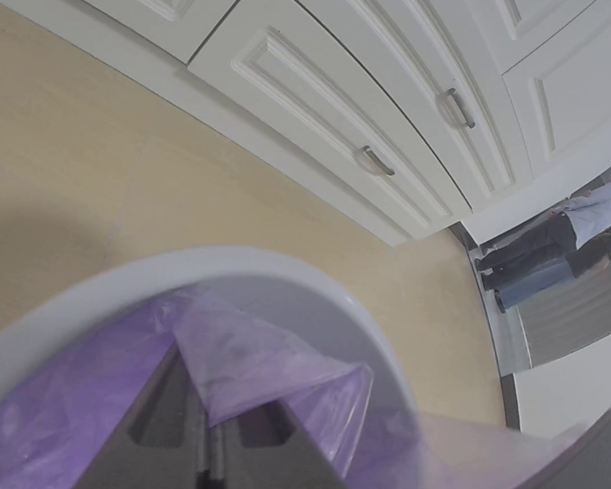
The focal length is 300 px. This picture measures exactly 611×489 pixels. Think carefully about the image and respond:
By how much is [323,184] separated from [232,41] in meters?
0.376

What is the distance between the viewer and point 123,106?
0.351 m

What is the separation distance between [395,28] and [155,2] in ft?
1.123

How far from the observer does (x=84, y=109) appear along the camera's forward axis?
0.296m

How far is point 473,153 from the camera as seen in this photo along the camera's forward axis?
2.018ft

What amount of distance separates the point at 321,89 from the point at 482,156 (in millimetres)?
414

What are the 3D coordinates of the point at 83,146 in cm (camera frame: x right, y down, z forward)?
(-26.8, -11.4, 28.3)

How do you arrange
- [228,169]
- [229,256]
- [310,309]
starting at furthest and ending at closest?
[228,169]
[310,309]
[229,256]

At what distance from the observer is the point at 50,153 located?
24.5 cm

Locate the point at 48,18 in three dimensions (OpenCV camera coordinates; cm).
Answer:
(-36.2, -32.8, 24.5)

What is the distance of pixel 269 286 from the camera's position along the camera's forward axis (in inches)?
5.00

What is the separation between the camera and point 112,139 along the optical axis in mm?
322

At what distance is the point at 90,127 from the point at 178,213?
16.9cm

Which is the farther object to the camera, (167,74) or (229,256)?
(167,74)

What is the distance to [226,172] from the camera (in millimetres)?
487

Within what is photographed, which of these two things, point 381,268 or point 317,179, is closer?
point 317,179

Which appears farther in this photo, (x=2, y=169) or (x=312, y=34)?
(x=312, y=34)

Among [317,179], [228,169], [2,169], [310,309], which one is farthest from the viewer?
[317,179]

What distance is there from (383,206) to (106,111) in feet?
2.085

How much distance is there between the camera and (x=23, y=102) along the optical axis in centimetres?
22.2

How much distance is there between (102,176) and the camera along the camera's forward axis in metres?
0.296

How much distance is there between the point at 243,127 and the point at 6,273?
43.5 cm

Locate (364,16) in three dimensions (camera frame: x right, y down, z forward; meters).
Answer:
(0.101, -0.299, 0.345)
